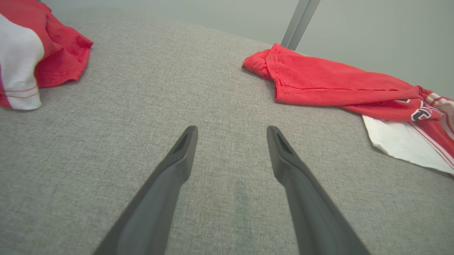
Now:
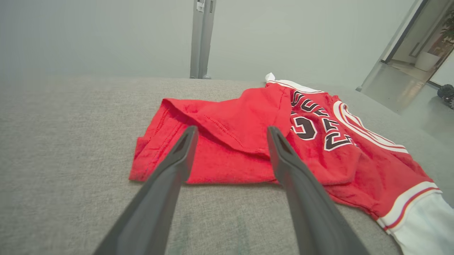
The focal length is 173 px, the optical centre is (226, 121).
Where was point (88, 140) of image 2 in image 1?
[232, 70]
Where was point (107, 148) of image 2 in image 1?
[246, 79]
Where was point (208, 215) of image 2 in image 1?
[327, 147]
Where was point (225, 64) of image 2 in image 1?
[317, 48]
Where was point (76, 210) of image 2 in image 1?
[233, 109]
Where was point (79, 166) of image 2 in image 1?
[230, 84]
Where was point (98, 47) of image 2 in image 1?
[210, 8]
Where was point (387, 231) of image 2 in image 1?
out of view
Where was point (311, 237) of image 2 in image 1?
on the gripper
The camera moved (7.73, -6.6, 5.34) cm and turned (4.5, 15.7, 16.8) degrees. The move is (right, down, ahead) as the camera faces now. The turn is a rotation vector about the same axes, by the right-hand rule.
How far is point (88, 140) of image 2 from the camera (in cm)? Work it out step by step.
In image 1: (232, 70)
Lens distortion: small
Corrected for the turn = (232, 70) rotated by (-4.5, -15.7, -16.8) degrees = (171, 90)
Shift in x = 171 - 88 = 83 px
Pixels from centre = 171 - 226 = -55 px
Depth = (focal length * move right - pixels from centre * move ahead) / shift = (173 * 7.73 - (-55) * 5.34) / 83 = (1337.29 - (-293.7)) / 83 = 1630.99 / 83 = 19.7 cm
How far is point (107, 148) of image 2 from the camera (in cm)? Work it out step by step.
In image 1: (246, 79)
Lens distortion: small
Corrected for the turn = (246, 79) rotated by (-4.5, -15.7, -16.8) degrees = (188, 96)
Shift in x = 188 - 107 = 81 px
Pixels from centre = 188 - 226 = -38 px
Depth = (focal length * move right - pixels from centre * move ahead) / shift = (173 * 7.73 - (-38) * 5.34) / 81 = (1337.29 - (-202.92)) / 81 = 1540.21 / 81 = 19.0 cm
